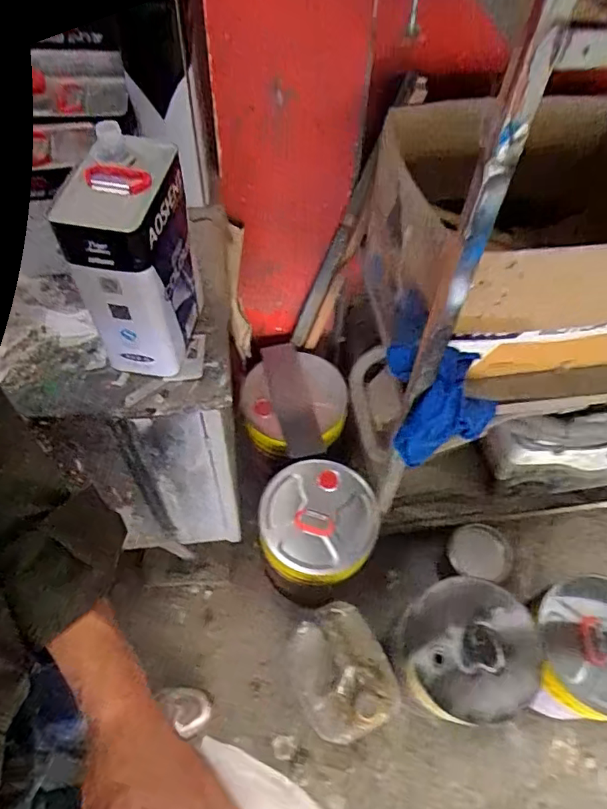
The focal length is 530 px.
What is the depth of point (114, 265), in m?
0.623
